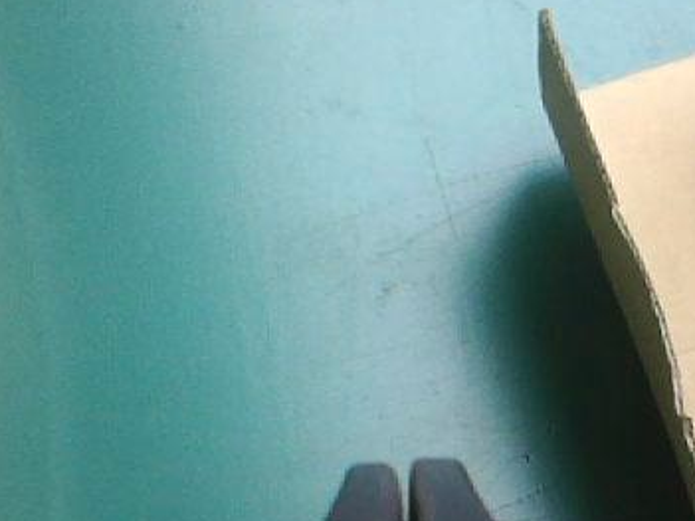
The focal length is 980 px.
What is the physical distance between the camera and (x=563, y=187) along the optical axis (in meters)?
0.385

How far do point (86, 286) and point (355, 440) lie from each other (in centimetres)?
11.5

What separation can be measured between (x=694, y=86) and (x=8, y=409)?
29.1cm

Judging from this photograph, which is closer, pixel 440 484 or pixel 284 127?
pixel 440 484

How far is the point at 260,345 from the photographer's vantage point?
1.180 ft

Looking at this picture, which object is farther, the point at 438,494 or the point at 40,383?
the point at 40,383

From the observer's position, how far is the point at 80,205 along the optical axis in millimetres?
380

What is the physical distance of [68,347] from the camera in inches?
14.13

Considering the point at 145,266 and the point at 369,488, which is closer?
the point at 369,488

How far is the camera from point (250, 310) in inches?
14.36

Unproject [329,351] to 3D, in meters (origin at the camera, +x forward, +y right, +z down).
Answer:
(0.359, -0.006, 0.034)

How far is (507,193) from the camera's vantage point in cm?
38.4

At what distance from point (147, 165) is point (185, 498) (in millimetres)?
130

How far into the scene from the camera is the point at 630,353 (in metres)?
0.360

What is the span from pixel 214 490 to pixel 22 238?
0.121 metres

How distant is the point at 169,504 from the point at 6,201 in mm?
132

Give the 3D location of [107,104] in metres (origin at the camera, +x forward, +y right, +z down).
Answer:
(0.397, -0.095, -0.062)

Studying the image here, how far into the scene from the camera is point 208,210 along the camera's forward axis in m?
0.380

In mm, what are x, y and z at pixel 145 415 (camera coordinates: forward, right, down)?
(350, -71, 55)

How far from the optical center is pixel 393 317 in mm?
364

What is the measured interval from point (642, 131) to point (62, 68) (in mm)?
234
